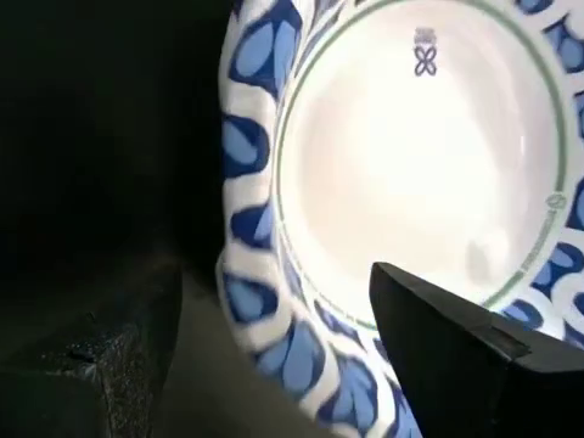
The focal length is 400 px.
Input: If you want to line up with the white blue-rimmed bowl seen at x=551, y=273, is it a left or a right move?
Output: Should be right.
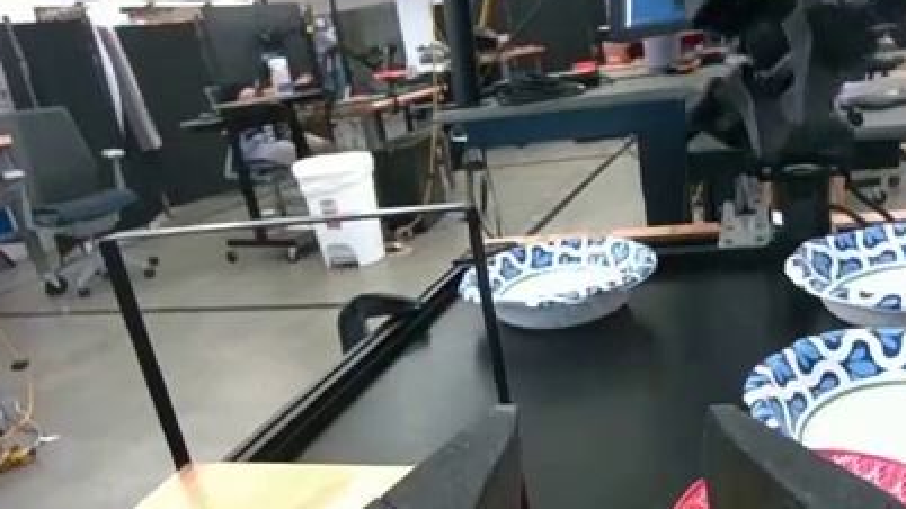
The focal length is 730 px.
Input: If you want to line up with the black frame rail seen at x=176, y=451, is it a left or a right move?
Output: Should be left.
